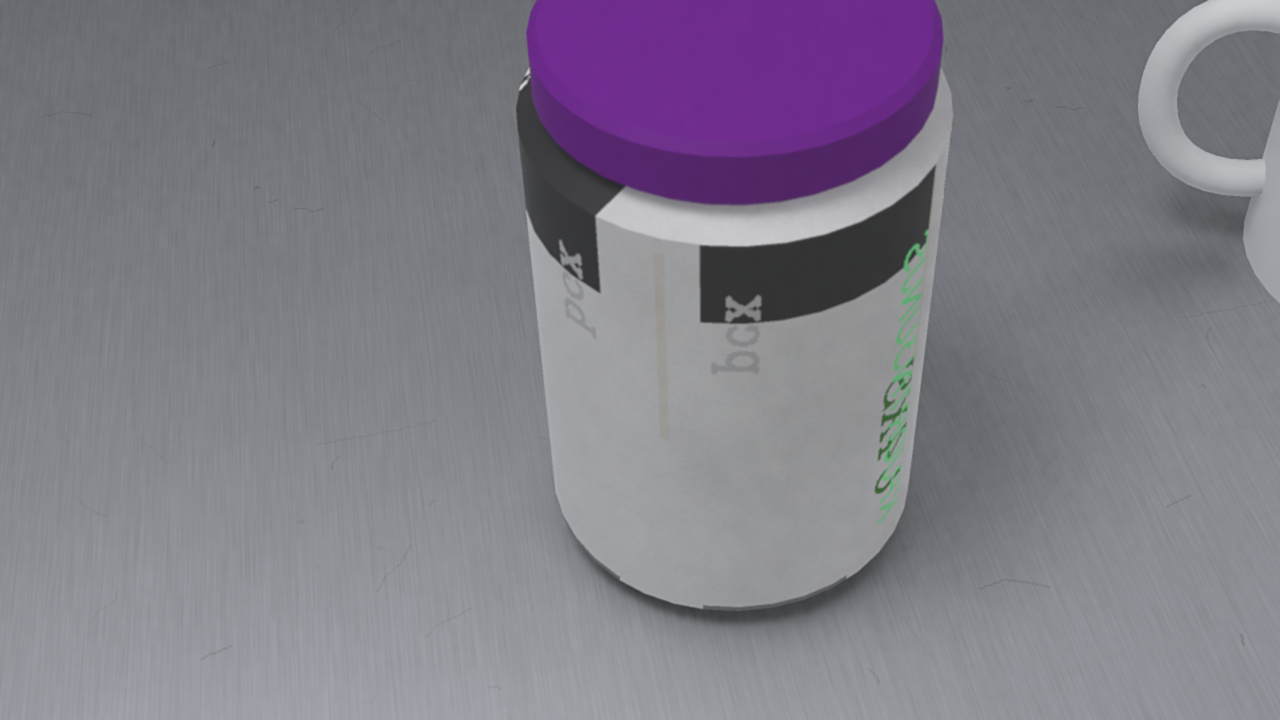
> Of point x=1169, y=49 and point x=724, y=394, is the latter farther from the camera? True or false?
False
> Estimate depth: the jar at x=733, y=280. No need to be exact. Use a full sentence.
From the look of it, the jar at x=733, y=280 is 0.32 m from the camera.
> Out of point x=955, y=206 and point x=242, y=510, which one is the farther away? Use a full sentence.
In this photo, of point x=955, y=206 and point x=242, y=510, the more distant one is point x=955, y=206.
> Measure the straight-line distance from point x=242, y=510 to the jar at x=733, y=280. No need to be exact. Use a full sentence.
Measured point to point, point x=242, y=510 and the jar at x=733, y=280 are 0.17 m apart.
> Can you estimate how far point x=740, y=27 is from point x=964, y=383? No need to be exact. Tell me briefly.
From point x=964, y=383 to point x=740, y=27 it is 0.16 m.
